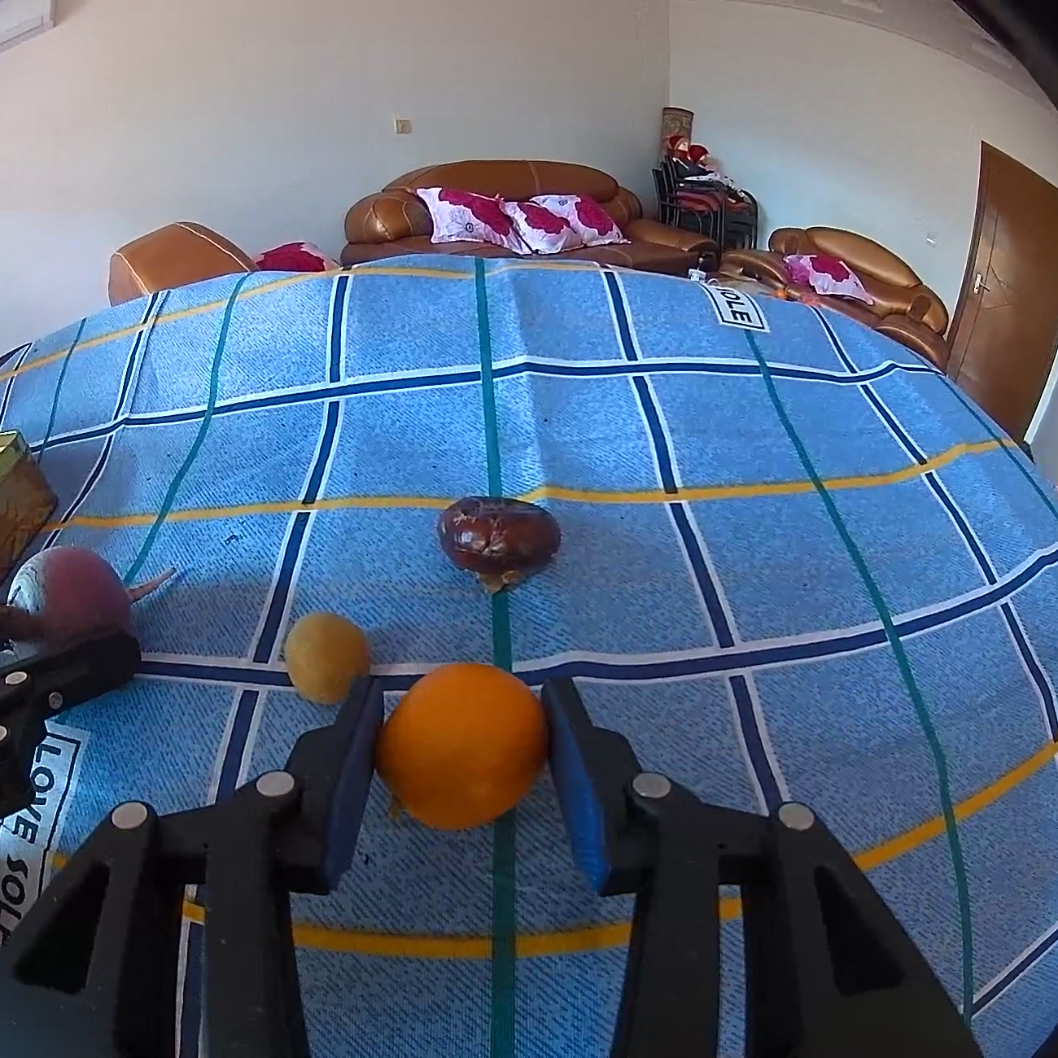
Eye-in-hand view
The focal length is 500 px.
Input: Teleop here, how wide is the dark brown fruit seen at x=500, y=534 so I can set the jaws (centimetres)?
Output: 3.7 cm
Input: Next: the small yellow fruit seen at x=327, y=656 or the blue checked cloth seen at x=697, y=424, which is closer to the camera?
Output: the small yellow fruit
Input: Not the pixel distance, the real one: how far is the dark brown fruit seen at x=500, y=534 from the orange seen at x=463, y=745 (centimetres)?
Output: 7.6 cm
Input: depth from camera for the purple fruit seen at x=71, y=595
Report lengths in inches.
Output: 4.7 in
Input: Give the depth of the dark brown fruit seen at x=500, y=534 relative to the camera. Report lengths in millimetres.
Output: 152 mm
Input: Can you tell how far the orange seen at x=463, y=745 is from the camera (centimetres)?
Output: 9.0 cm
